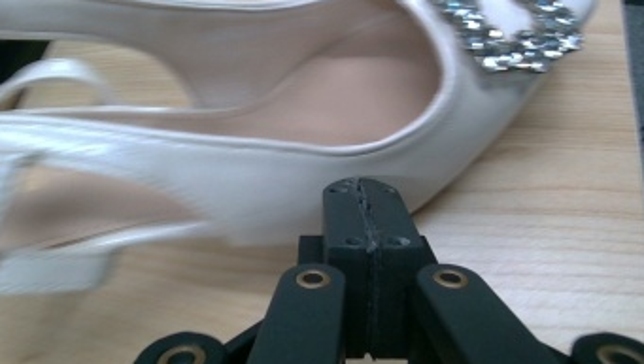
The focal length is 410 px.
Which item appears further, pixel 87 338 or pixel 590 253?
pixel 87 338

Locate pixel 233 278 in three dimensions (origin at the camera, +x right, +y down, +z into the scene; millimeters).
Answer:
(-32, 34, 146)

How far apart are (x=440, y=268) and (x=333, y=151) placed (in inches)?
1.70

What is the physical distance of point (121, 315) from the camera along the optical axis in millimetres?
148

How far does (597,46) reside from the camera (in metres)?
0.158

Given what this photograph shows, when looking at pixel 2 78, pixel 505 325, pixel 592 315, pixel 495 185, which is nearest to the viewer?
pixel 505 325

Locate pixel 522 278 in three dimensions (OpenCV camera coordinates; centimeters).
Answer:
(6.3, 3.0, 12.8)

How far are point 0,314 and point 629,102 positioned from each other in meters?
0.249

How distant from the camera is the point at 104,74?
204 millimetres

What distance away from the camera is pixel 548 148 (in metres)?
0.144

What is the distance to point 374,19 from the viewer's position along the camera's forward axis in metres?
0.163

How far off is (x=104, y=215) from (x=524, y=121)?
0.159m

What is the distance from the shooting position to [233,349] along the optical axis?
0.206 feet

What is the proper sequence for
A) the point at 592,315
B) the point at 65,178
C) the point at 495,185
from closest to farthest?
the point at 592,315, the point at 495,185, the point at 65,178

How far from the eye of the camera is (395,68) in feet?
0.533

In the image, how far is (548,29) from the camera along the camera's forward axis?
0.138m

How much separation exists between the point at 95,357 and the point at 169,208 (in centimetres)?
5.9

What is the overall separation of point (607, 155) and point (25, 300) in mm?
221

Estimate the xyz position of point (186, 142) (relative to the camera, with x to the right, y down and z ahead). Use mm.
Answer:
(-31, -9, 93)

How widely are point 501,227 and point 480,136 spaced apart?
31 millimetres

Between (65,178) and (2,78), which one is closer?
(65,178)

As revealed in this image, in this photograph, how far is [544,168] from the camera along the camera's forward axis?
141mm

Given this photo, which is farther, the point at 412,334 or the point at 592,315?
the point at 592,315
